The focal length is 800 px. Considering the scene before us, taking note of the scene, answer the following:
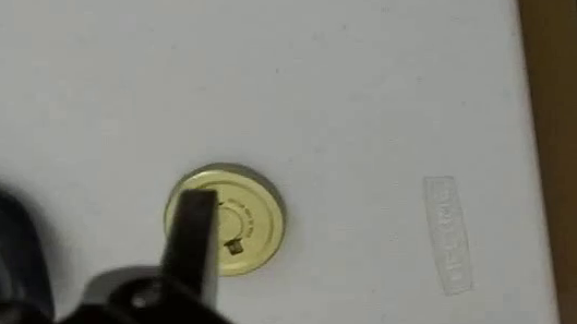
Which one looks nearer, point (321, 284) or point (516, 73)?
point (516, 73)

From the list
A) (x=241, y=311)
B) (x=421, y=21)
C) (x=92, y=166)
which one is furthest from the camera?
(x=241, y=311)

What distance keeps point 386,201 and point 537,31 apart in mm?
121

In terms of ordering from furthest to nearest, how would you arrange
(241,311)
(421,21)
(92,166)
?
(241,311) > (92,166) > (421,21)

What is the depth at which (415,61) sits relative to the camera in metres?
0.406

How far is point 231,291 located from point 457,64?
0.185 meters

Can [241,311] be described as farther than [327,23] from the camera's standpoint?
Yes

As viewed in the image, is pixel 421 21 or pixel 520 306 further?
pixel 520 306

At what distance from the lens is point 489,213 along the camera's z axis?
442mm

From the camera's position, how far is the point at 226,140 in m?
0.430

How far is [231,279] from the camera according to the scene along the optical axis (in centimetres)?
46.8

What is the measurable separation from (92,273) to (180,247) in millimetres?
352

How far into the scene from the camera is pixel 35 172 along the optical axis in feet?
1.449

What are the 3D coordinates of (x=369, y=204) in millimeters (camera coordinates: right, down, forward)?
(45, 23, 443)

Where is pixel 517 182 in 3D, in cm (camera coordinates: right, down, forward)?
(12.4, 1.1, 43.3)

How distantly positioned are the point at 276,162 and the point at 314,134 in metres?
0.026

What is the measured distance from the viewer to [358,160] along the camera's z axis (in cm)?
43.2

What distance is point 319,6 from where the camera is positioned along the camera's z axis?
39.7 cm

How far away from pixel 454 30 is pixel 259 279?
181 millimetres

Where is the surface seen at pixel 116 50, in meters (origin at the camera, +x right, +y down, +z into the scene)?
(-0.088, -0.057, 0.410)

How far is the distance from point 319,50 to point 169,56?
0.077 m

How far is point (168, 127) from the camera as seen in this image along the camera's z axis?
16.85 inches

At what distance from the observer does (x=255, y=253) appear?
0.452 metres
